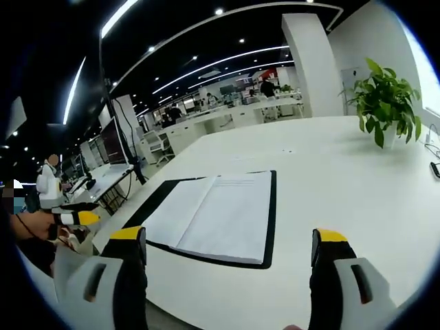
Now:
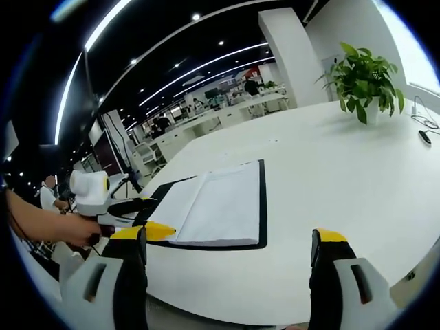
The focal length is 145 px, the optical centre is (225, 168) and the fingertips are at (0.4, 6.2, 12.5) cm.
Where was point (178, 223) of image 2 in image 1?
[180, 228]
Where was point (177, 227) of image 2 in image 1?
[178, 233]
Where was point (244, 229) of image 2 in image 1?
[250, 246]
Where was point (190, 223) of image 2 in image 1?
[193, 231]
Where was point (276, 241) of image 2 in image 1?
[280, 263]
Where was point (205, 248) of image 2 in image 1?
[208, 260]
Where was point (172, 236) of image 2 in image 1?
[172, 242]
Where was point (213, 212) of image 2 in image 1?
[219, 222]
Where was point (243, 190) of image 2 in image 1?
[252, 202]
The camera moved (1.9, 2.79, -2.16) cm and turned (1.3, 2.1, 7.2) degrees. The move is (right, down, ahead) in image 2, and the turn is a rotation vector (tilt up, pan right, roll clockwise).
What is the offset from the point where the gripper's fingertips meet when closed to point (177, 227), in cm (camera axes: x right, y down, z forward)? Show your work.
In image 1: (178, 233)
Lens distortion: too large to triangulate
Estimated depth: about 33.2 cm
Right of the camera: about -12.4 cm
Down from the camera: about 15.2 cm
From the fingertips = (right, down, depth) - fingertips = (-12.4, 15.2, 33.2) - (0.4, 6.2, 12.5) = (-12.8, 9.0, 20.7) cm
Is that point where the fingertips would close? no
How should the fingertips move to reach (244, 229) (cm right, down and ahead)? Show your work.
In image 1: (250, 246)
Lens distortion: too large to triangulate
Estimated depth: about 25.8 cm
Right of the camera: about 3.6 cm
Down from the camera: about 11.7 cm
From the fingertips = (right, down, depth) - fingertips = (3.6, 11.7, 25.8) - (0.4, 6.2, 12.5) = (3.2, 5.5, 13.3) cm
Is that point where the fingertips would close? no
